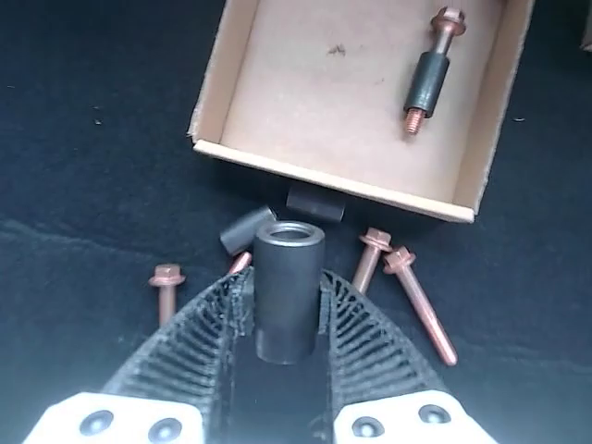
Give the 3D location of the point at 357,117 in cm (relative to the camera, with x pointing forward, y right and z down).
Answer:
(27.4, 4.1, -6.5)

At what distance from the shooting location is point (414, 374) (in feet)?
0.29

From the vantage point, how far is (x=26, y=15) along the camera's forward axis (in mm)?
302

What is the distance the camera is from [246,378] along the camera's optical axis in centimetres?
27.3

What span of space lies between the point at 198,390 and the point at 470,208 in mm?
191

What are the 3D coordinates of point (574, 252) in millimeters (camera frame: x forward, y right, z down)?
(261, 174, 22)

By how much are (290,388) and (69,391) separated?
14.9 centimetres

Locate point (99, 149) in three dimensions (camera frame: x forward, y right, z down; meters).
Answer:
(0.292, -0.135, -0.047)

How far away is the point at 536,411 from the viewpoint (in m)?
0.26

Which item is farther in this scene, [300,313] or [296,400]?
[296,400]

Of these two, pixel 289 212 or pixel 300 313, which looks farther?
pixel 289 212

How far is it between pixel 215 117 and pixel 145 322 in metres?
0.14

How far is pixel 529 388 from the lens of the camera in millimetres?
259

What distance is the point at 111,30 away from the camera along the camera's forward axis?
29.6 centimetres

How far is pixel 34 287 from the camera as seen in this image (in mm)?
291

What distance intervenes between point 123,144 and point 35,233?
0.09 metres

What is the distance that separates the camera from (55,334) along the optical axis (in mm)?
287

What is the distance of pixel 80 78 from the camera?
296 mm

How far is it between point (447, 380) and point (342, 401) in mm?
209

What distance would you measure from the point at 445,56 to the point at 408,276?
134 mm
